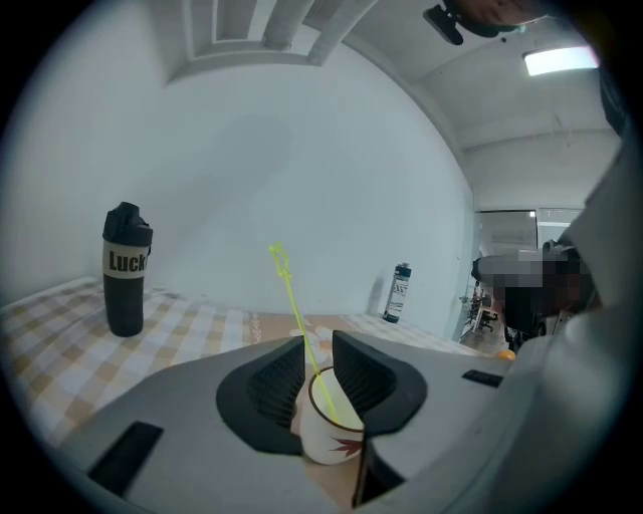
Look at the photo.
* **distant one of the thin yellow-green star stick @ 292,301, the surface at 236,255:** the thin yellow-green star stick @ 292,301
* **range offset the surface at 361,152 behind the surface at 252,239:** 15.8 centimeters
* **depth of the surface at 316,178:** 50.2 centimeters
